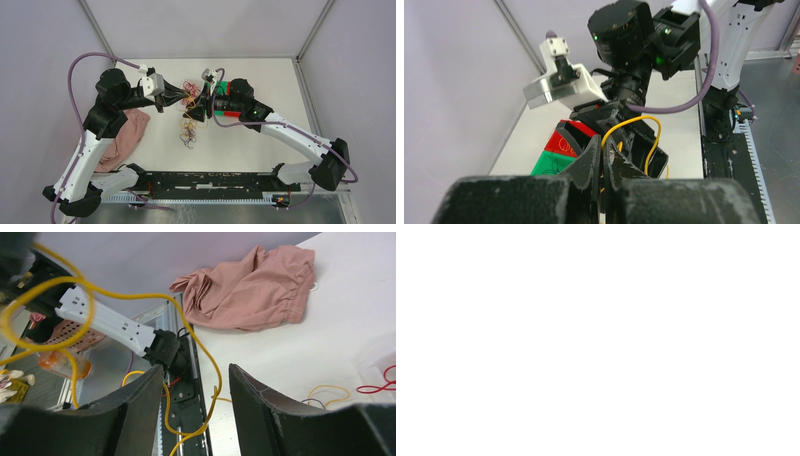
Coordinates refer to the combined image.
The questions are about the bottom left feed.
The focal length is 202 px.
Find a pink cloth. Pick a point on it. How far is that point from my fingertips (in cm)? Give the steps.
Where the fingertips would meet: at (194, 367), depth ≈ 15.0 cm
Pink cloth: at (252, 288), depth ≈ 52.0 cm
Forward = object depth - fingertip depth = 52.0 - 15.0 = 37.0 cm
Right of the fingertips ≈ 14.6 cm
Down from the fingertips ≈ -16.3 cm
Total distance = √(forward² + right² + down²) = √(37.0² + 14.6² + (-16.3)²) = 43.0 cm
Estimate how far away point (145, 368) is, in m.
0.647
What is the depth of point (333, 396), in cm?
37.7
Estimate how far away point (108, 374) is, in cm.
71.5
